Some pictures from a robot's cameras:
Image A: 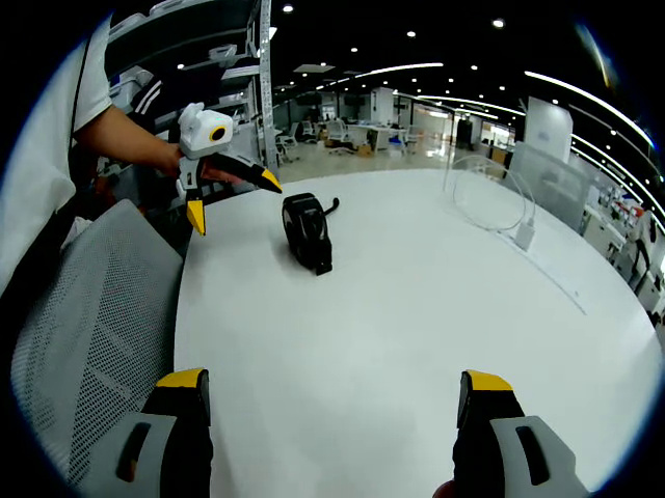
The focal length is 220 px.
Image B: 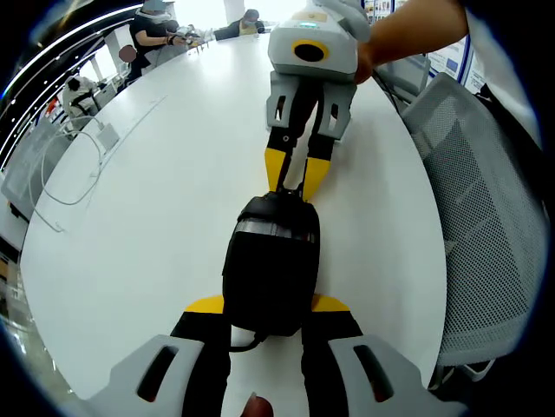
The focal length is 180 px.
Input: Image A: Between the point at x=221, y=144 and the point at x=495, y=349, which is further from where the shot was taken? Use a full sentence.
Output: Of the pair the point at x=495, y=349 and the point at x=221, y=144, the one farther out is the point at x=221, y=144.
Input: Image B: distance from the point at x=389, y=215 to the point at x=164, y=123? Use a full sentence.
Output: Measured in 3D, the distance from the point at x=389, y=215 to the point at x=164, y=123 is 0.409 m.
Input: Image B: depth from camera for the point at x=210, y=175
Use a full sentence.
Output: From the look of it, the point at x=210, y=175 is 0.212 m from the camera.
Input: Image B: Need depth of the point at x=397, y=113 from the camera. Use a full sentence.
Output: From where the picture was taken, the point at x=397, y=113 is about 0.282 m away.
